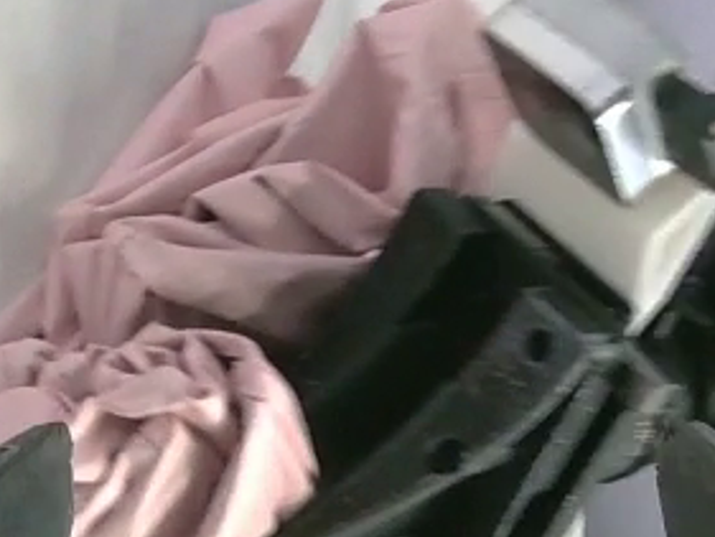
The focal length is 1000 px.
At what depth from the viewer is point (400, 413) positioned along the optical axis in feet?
0.762

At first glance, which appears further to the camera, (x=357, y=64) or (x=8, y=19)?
(x=357, y=64)

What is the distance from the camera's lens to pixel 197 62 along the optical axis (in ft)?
0.933

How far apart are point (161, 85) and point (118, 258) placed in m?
0.067

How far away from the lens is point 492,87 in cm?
27.1

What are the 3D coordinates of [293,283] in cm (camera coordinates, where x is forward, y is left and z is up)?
(23.2, 1.5, -0.3)

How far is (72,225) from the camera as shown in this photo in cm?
23.7

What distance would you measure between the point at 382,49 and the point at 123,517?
0.147m

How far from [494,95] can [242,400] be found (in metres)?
0.123

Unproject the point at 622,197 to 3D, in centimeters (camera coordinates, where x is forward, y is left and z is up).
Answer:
(21.7, -5.7, 1.6)

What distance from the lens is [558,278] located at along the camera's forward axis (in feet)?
0.748

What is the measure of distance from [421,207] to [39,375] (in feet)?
0.311

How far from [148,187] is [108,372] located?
2.94 inches

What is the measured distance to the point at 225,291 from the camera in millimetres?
224

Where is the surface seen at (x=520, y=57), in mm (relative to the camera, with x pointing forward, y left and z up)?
(206, -33, 44)

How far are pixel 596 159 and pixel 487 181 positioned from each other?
0.049 metres

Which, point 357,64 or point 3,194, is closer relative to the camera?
point 3,194

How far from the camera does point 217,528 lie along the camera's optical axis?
18.2cm

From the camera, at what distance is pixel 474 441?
0.682 feet

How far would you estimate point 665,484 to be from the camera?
5.74 inches
